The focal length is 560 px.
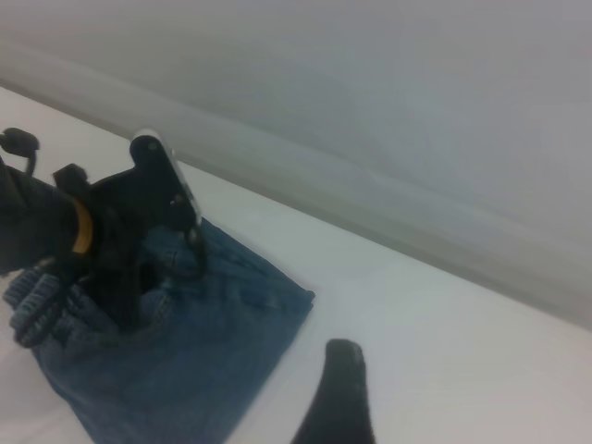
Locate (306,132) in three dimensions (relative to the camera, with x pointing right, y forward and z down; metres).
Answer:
(0.018, 0.679, -0.115)

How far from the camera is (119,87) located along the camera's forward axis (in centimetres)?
75.8

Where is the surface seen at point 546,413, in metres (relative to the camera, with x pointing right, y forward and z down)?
(0.270, 0.602, 0.196)

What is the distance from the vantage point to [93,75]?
2.489ft

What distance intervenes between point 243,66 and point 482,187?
11.81 inches

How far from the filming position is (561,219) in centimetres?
63.0

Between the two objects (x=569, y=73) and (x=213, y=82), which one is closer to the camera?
(x=569, y=73)

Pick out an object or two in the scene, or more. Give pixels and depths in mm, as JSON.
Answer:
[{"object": "pants", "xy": [186, 371], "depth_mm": 574}]

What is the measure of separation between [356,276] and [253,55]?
10.87 inches

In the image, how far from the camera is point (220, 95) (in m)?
0.688

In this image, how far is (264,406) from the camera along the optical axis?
23.01 inches

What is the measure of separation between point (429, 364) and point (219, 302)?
0.784 ft

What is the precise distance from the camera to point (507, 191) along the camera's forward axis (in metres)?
0.626

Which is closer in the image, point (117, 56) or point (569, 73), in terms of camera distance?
point (569, 73)

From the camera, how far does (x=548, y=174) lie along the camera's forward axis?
583 millimetres

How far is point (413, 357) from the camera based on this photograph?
2.038 feet

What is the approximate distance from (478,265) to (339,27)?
37.0 cm
